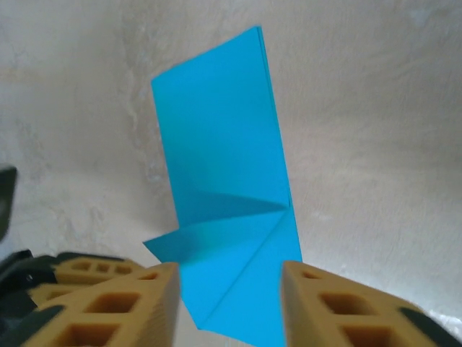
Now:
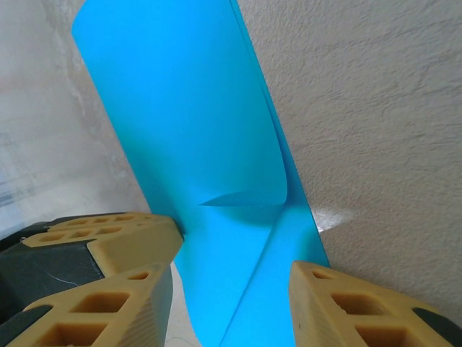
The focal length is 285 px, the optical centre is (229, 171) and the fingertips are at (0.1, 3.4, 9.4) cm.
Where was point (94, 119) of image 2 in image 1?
[144, 134]
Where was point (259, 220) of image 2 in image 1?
[259, 223]
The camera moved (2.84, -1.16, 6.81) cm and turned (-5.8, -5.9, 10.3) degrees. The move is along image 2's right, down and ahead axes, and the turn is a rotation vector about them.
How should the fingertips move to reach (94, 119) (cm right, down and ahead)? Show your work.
Same point in image 1: (144, 134)
Lens distortion: small
Corrected for the turn = (144, 134) rotated by (5.8, 5.9, -10.3) degrees = (166, 119)
Disparity in x = 166 - 94 = 72 px
Pixels from centre = 166 - 229 = -63 px
Depth = (focal length × move right - pixels from centre × move ahead) / disparity = (285 × 2.84 - (-63) × 6.81) / 72 = (809.4 - (-429.03)) / 72 = 1238.43 / 72 = 17.2 cm
Right of the camera = (x - centre x) × depth / focal length = (94 - 229) × 17.2 / 285 = -8.1 cm
Down from the camera = (y - centre y) × depth / focal length = (119 - 171) × 17.2 / 285 = -3.1 cm
From the fingertips = (right, down, depth) - fingertips = (-8.1, -3.1, 17.2) - (0.1, 3.4, 9.4) = (-8.2, -6.5, 7.8) cm
Would closing now pinch that exact spot? no
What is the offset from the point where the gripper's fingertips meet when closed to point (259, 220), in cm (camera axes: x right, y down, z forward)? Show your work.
Same point in image 1: (259, 223)
Lens distortion: small
Corrected for the turn = (259, 223) rotated by (5.8, 5.9, -10.3) degrees = (295, 186)
Disparity in x = 295 - 259 = 36 px
Pixels from centre = 295 - 229 = 66 px
Depth = (focal length × move right - pixels from centre × move ahead) / disparity = (285 × 2.84 - 66 × 6.81) / 36 = (809.4 - 449.46) / 36 = 359.94 / 36 = 10.0 cm
Right of the camera = (x - centre x) × depth / focal length = (259 - 229) × 10.0 / 285 = 1.1 cm
Down from the camera = (y - centre y) × depth / focal length = (220 - 171) × 10.0 / 285 = 1.7 cm
From the fingertips = (right, down, depth) - fingertips = (1.1, 1.7, 10.0) - (0.1, 3.4, 9.4) = (1.0, -1.7, 0.6) cm
Would closing now pinch that exact spot? maybe
